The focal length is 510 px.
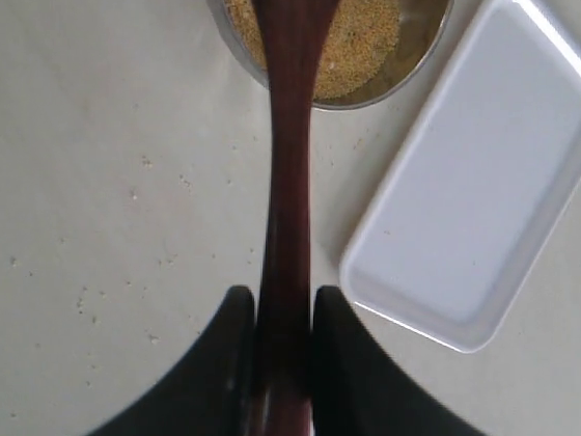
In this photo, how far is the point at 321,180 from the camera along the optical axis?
0.345 m

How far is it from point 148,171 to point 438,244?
239 mm

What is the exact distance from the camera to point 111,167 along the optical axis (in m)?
0.280

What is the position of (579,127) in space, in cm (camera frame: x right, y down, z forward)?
(25.2, -8.0, 45.0)

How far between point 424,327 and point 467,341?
0.184 feet

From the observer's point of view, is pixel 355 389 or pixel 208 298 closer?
pixel 355 389

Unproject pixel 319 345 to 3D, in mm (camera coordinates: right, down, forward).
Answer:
(5, 24, 101)

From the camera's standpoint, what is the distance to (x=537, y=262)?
48.1 cm

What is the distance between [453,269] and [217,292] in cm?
20.7

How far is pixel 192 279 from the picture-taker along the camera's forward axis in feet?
1.062

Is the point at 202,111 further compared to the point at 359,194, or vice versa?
the point at 359,194

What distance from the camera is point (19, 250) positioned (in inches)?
10.72

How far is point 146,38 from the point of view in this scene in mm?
268

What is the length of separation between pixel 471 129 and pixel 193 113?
0.219 metres

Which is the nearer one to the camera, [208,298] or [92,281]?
[92,281]

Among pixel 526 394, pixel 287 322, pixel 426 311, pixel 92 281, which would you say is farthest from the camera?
pixel 526 394

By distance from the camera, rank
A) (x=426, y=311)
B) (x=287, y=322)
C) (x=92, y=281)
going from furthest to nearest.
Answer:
(x=426, y=311) → (x=92, y=281) → (x=287, y=322)

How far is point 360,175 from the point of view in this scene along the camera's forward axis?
1.177 feet

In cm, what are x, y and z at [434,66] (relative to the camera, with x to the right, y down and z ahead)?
(10.2, -10.7, 35.9)

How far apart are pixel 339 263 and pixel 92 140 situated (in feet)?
0.617

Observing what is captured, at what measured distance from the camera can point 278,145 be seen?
111 mm

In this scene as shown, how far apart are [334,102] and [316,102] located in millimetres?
12

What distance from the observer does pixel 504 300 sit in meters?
0.466
